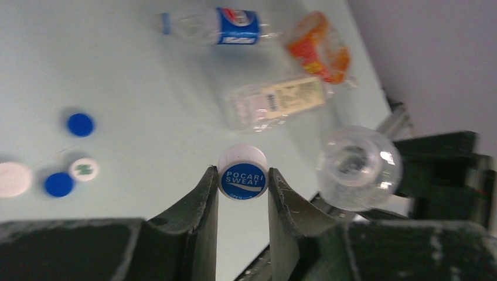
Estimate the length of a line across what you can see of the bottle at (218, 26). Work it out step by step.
Real size: about 18.8 cm
Edge pixels: (159, 26), (269, 26)
Size in pixels = 269 - 159 = 110 px
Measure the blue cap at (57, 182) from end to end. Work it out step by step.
Real size: about 3.0 cm
Edge pixels: (51, 174), (66, 194)
Size in pixels = sqrt((66 - 51)^2 + (194 - 174)^2) = 25 px
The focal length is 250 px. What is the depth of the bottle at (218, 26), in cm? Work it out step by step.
Depth = focal length * real size / size in pixels = 250 * 18.8 / 110 = 42.7 cm
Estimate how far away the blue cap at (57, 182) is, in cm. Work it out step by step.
Depth = focal length * real size / size in pixels = 250 * 3.0 / 25 = 30.0 cm
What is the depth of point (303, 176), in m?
0.53
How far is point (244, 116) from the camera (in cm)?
40.7
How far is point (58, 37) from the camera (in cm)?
32.2
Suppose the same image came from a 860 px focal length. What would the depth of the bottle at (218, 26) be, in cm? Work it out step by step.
Depth = focal length * real size / size in pixels = 860 * 18.8 / 110 = 147.0 cm
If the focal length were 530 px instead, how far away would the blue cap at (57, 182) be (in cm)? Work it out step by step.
Depth = focal length * real size / size in pixels = 530 * 3.0 / 25 = 63.6 cm
